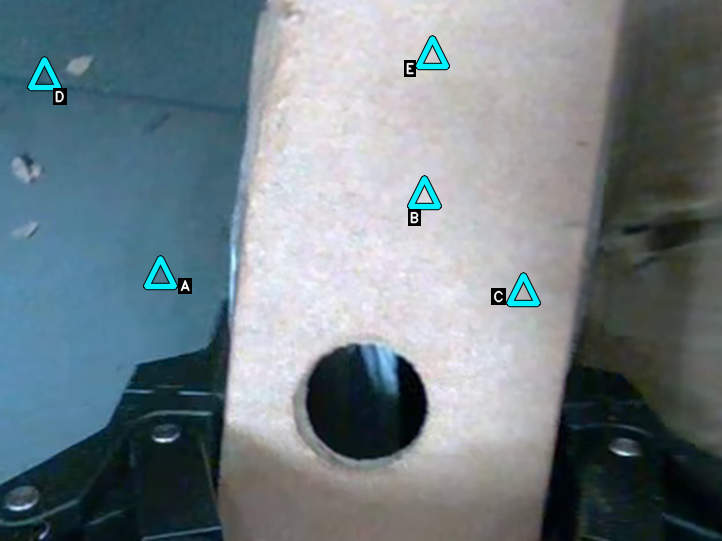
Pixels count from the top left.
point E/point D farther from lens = point D
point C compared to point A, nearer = point C
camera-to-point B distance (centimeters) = 11.8
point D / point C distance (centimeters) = 18.5
